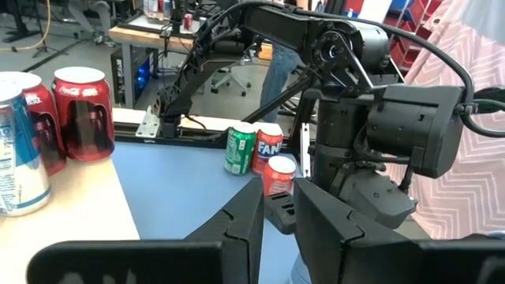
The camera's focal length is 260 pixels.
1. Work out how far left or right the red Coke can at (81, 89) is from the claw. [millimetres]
219 millimetres to the left
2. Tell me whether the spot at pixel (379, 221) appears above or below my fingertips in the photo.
below
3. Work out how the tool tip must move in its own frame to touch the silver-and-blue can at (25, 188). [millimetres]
243 millimetres to the left, then 74 millimetres down, then 128 millimetres forward
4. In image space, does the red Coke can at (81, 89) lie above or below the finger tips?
above
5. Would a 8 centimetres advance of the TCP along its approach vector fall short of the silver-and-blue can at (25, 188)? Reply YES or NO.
YES
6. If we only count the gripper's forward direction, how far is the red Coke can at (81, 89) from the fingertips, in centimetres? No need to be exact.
~21 centimetres
